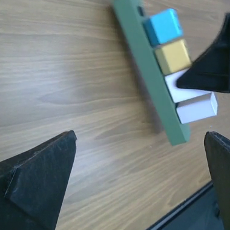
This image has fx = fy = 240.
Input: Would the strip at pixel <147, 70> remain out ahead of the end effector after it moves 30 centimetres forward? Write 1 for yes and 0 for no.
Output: 0
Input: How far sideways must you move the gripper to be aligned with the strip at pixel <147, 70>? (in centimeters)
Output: 0.5 centimetres to the right
